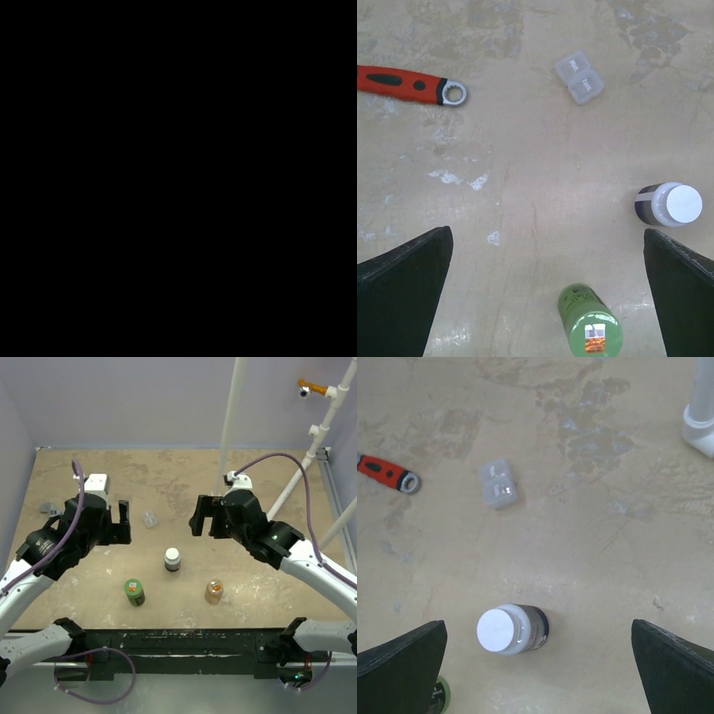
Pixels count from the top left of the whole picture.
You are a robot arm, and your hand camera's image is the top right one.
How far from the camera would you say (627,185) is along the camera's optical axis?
0.404m

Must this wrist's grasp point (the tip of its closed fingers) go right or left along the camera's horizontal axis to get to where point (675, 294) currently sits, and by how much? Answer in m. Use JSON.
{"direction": "right", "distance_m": 0.041}

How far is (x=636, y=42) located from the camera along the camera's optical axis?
0.423 m

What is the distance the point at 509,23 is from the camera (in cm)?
42.1

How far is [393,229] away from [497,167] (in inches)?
5.60

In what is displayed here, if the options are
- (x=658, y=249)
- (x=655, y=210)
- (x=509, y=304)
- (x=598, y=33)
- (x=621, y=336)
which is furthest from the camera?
(x=598, y=33)

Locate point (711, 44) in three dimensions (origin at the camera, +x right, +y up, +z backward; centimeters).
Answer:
(24.6, 18.7, -42.5)

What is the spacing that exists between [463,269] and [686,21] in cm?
44.0

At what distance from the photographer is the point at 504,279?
39.0 cm

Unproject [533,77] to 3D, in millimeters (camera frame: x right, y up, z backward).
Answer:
(-2, 131, -415)

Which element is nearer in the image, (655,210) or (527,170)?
(655,210)

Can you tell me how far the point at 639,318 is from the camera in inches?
15.26

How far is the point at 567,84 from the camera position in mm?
413

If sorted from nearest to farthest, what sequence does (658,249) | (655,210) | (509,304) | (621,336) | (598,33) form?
(658,249)
(621,336)
(655,210)
(509,304)
(598,33)

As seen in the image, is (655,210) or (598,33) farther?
(598,33)

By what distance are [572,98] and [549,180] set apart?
0.363 feet

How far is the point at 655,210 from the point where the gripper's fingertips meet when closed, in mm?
224

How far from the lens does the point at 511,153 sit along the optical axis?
0.405 metres

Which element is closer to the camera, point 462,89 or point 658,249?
point 658,249

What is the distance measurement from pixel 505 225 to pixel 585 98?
0.190 meters

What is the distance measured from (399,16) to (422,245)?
1.307ft

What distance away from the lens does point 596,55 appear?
16.56 inches

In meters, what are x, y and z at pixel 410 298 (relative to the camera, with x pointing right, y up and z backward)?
(-0.041, -0.040, -0.110)

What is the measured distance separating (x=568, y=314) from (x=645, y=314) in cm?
13.6

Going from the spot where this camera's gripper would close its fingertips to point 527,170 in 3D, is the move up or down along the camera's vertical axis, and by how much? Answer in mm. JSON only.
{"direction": "up", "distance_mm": 35}

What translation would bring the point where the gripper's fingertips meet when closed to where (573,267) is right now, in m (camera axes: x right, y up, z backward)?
(0.041, -0.084, -0.244)

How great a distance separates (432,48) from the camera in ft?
1.363
